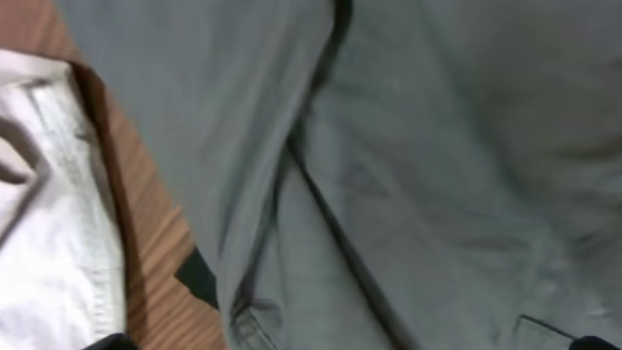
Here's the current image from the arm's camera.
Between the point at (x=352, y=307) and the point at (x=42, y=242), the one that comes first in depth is the point at (x=352, y=307).
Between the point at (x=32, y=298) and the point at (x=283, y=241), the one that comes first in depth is the point at (x=283, y=241).
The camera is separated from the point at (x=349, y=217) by 210 millimetres.
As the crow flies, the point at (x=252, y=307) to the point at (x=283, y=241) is 38 millimetres.
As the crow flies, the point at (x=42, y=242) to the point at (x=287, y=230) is 202 millimetres.
